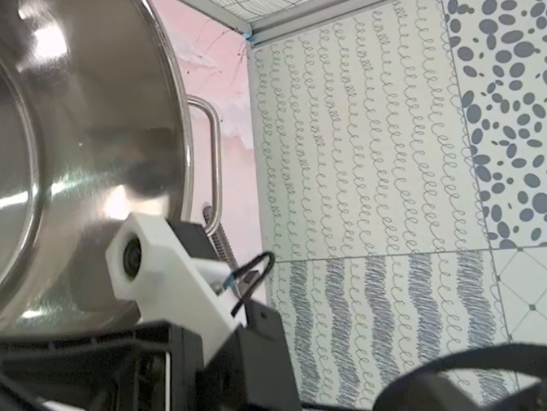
the point at 296,63 further than 80 inches from cam

no

Estimate the distance that separates the point at 397,145 and the point at 249,14. I need it in inches. Digits only.

11.3

I need the actual distance from the point at 413,142 to the point at 106,138, not the on-screen one. I need it in inches. Digits only.

18.8

What depth would a depth sensor at the camera report for the point at 106,138? I need it in inches. Digits only.

16.3

As seen in the photo, which lies farther from the camera: the point at 249,14 or the point at 30,140?

point at 249,14

What's the camera's distance to the point at 413,142? I need it in inches. Digits only.

30.6

